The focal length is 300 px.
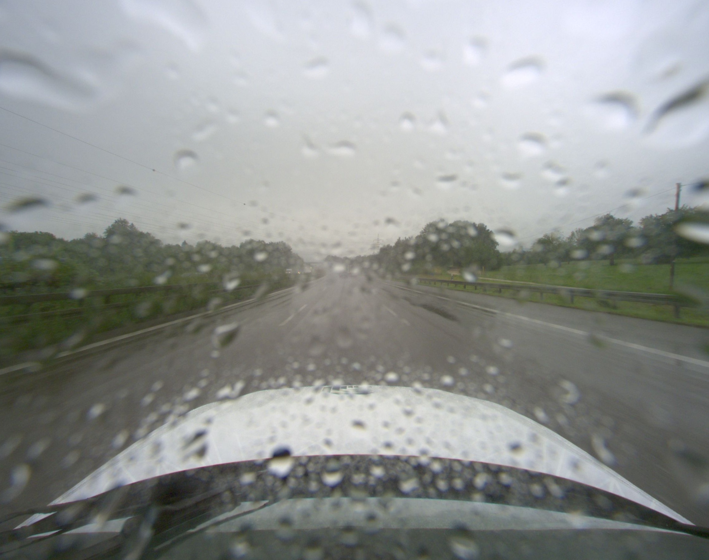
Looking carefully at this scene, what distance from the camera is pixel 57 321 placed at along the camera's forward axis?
6.55 m

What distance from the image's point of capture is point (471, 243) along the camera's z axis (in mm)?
70316

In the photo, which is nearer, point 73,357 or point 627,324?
point 73,357

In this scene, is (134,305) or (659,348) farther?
(134,305)

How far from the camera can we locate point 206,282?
14655 millimetres

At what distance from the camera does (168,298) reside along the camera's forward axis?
435 inches

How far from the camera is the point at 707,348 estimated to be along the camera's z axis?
594cm

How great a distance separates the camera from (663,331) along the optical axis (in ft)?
24.8

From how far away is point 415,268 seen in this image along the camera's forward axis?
61421 millimetres

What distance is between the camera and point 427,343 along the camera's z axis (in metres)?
6.70

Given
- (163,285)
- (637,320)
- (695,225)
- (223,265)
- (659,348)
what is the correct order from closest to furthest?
(659,348)
(637,320)
(163,285)
(223,265)
(695,225)

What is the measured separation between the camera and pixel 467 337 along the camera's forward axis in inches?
276

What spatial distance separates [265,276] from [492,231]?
66258mm

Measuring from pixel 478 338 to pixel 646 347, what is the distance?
295cm

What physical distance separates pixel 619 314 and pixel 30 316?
16285 millimetres

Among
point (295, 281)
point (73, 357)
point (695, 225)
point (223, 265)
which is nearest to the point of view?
point (73, 357)

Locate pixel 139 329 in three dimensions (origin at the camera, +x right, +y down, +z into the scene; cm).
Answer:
(-670, 150, 917)

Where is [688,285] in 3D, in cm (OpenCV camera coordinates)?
(2273, 31, 2156)

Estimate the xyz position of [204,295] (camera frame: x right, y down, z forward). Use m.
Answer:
(-7.00, 0.69, 13.75)

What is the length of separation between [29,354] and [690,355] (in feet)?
40.5

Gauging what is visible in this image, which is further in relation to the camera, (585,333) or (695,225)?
(695,225)

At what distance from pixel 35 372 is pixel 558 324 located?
12336 millimetres

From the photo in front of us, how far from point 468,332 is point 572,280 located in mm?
28265
